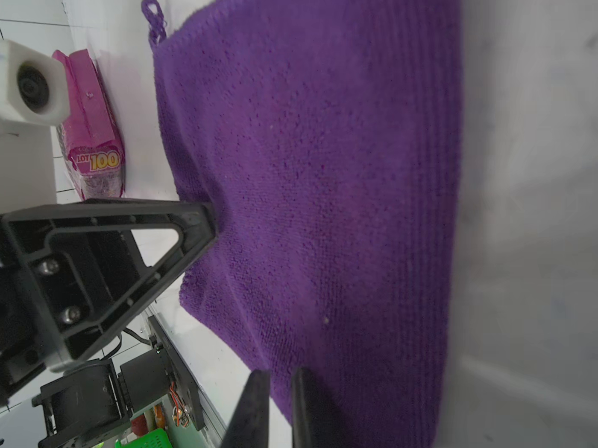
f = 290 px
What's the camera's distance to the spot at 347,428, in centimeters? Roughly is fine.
about 10 cm
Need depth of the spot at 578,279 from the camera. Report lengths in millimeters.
about 53 mm
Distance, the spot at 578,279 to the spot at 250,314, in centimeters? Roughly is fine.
about 11 cm
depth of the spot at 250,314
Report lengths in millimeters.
about 128 mm
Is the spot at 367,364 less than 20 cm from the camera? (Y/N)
Y
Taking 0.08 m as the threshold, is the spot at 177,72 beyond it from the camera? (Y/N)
Y
